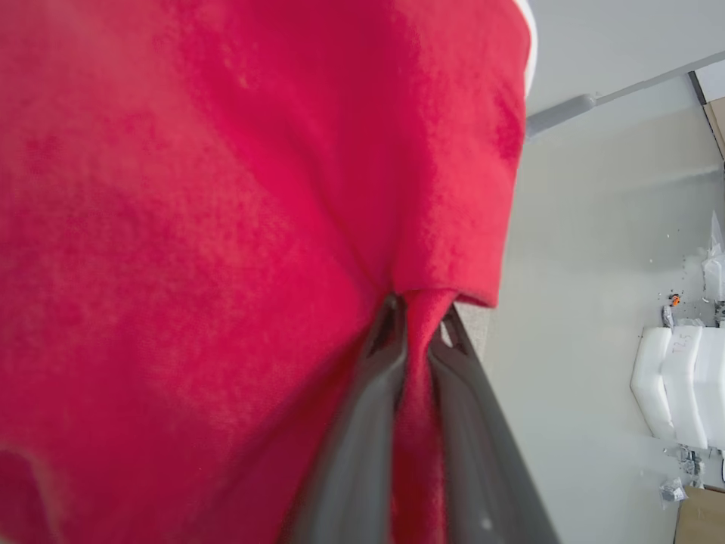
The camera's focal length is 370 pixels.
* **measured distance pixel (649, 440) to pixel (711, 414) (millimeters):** 285
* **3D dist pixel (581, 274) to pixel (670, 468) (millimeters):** 1181
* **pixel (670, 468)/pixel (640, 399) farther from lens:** pixel (670, 468)
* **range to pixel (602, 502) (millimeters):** 1123
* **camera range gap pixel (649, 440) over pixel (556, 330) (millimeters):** 360
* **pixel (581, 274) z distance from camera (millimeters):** 1131
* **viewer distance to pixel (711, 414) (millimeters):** 1170
